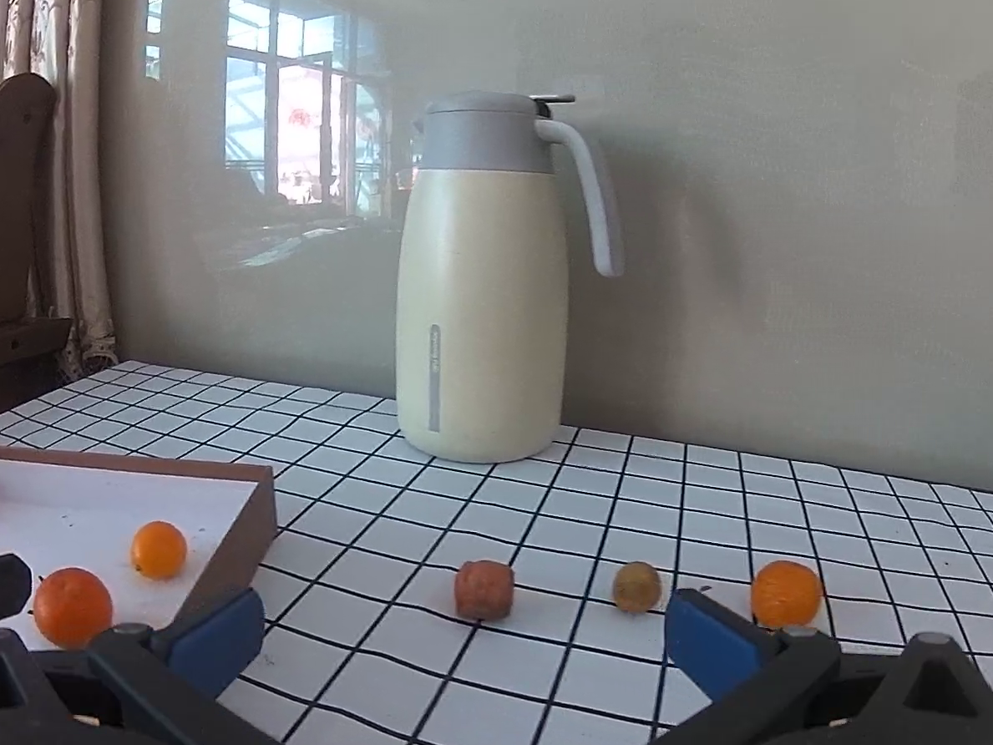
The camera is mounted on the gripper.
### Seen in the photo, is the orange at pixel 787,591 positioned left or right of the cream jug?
Right

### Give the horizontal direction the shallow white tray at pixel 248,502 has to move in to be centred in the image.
Right

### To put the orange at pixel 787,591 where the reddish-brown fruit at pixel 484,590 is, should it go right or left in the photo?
Left

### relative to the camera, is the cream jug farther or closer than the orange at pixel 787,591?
Farther

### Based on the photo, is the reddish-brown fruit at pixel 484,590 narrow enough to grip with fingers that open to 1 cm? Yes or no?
No

